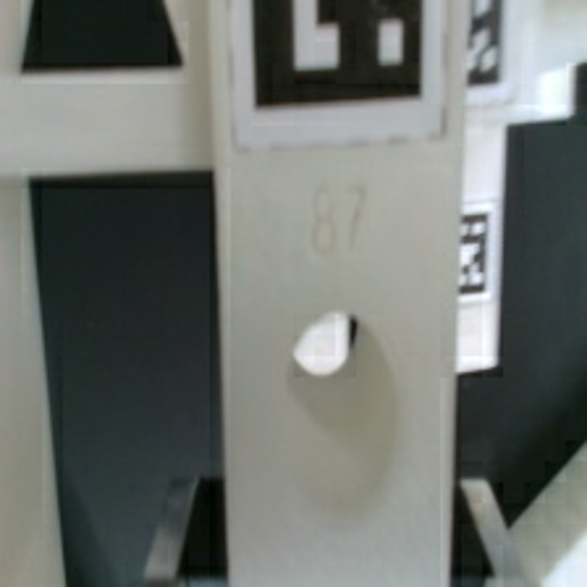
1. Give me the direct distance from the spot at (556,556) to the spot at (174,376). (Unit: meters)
~0.198 m
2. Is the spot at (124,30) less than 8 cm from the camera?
no
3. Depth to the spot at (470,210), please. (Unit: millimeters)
~182 mm
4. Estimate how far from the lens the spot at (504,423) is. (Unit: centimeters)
~22.4 cm
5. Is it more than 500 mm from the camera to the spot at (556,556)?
no
